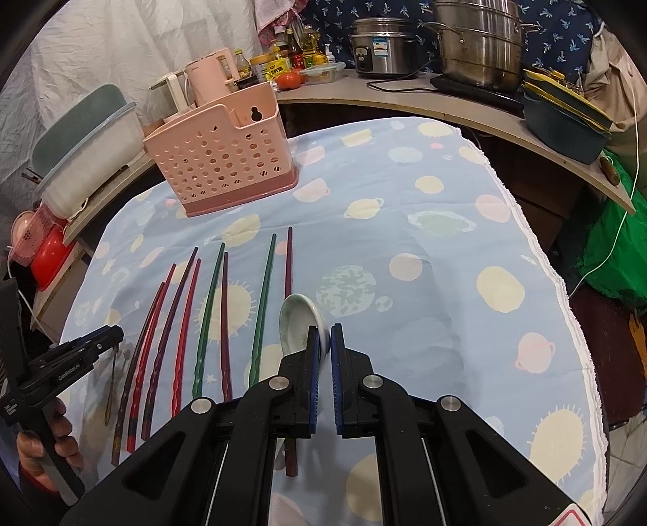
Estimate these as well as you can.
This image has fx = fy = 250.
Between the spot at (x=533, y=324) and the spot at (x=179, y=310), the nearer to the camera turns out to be the spot at (x=533, y=324).
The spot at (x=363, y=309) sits 200 mm from the camera.
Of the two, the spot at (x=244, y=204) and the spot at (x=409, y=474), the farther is the spot at (x=244, y=204).
